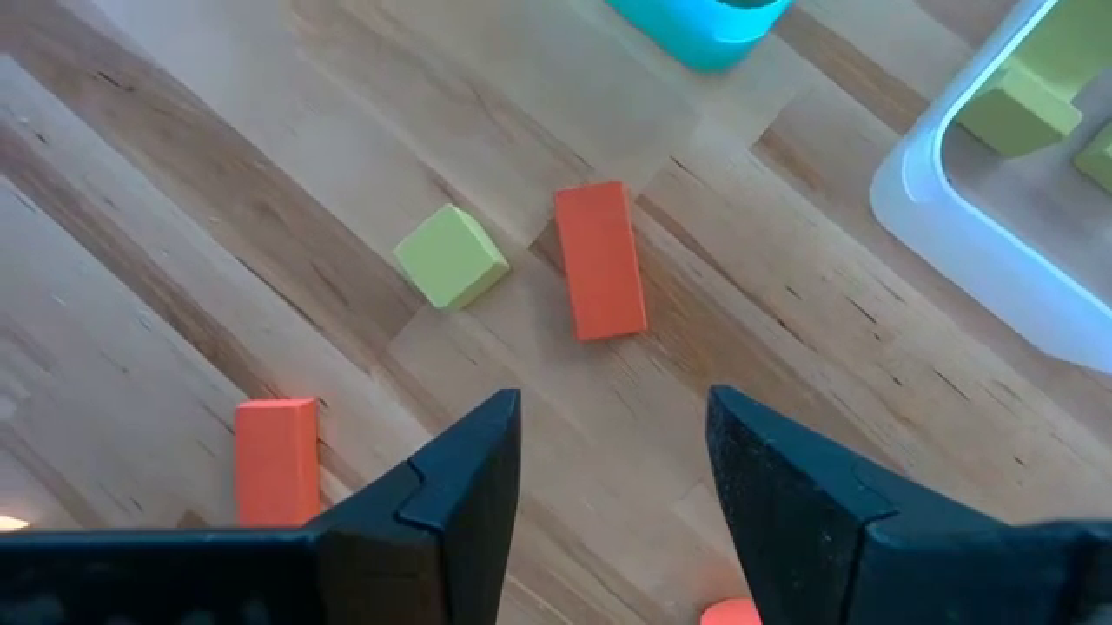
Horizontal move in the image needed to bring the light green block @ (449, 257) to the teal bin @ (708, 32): right.
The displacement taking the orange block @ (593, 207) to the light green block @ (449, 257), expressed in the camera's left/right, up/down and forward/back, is 6 centimeters left, 2 centimeters down and 1 centimeter back.
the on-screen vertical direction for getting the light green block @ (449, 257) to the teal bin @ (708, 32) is up
